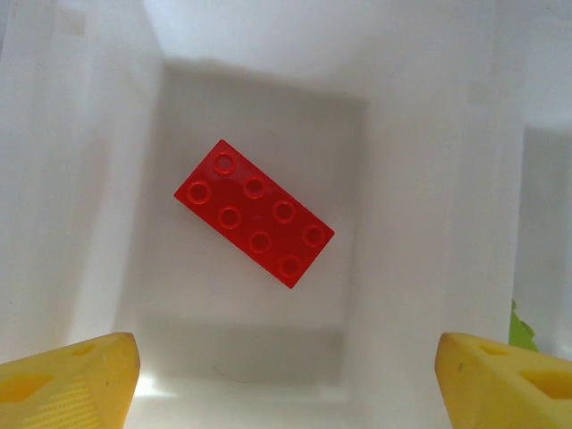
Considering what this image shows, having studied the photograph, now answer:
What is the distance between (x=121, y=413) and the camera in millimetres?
85

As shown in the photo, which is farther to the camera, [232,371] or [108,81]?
[232,371]

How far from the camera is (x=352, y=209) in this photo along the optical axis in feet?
0.574

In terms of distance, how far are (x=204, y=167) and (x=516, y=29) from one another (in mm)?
115

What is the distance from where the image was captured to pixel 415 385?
110 millimetres

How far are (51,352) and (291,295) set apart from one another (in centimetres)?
10.8

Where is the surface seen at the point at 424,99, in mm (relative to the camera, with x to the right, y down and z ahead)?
(49, -42, 124)

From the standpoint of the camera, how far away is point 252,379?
0.547ft

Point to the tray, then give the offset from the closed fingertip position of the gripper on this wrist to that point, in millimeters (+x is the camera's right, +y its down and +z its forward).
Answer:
(420,179), offset (46, -49, 29)

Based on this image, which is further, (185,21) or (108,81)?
(185,21)

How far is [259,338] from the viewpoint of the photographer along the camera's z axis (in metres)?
0.168

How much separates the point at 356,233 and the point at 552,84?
0.105m

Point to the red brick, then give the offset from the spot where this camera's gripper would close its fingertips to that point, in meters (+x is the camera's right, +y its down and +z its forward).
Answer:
(255, 225), offset (-0.013, -0.032, 0.053)

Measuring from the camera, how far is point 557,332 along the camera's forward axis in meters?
0.192

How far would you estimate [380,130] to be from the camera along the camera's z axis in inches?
6.58

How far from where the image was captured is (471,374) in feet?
0.256

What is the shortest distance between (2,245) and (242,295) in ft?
0.332

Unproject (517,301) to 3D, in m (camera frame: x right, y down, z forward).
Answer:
(0.126, 0.045, 0.190)

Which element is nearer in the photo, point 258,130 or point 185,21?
point 185,21
